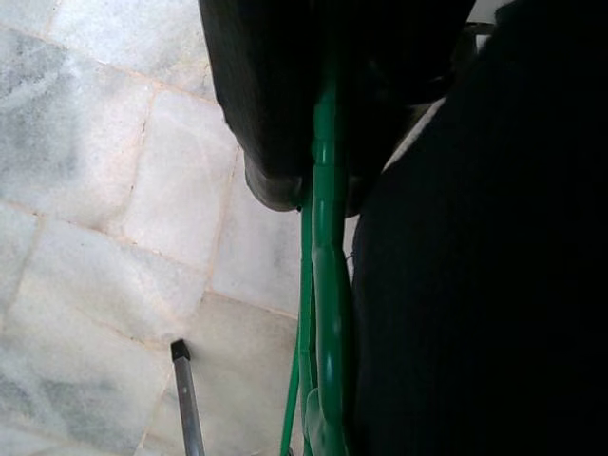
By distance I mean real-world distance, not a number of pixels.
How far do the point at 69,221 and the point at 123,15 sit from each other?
1.024ft

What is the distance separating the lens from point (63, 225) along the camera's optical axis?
1.855 ft

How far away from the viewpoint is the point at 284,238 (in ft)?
1.948

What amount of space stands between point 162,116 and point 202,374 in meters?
0.408

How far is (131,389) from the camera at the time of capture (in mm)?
603

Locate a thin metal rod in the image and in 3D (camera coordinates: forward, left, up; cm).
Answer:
(185, 400), at (55.1, 17.0, -24.9)

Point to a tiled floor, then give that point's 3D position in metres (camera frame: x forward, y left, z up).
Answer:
(104, 189), at (0.562, 0.294, 0.063)

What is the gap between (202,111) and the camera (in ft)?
1.836

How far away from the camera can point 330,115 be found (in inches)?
2.44

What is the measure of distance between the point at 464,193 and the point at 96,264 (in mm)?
624

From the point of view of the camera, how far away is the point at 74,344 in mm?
588

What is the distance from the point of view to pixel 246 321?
60.3 cm

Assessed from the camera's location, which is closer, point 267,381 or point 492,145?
point 492,145

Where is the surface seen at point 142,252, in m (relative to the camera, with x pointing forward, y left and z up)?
(0.578, 0.243, -0.032)

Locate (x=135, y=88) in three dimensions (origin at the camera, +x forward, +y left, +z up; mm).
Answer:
(550, 243, 209)

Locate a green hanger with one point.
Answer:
[327,313]

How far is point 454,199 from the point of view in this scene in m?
0.055

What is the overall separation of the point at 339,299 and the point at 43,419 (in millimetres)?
741

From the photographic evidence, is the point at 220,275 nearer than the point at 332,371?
No

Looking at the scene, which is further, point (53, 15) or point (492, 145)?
point (53, 15)
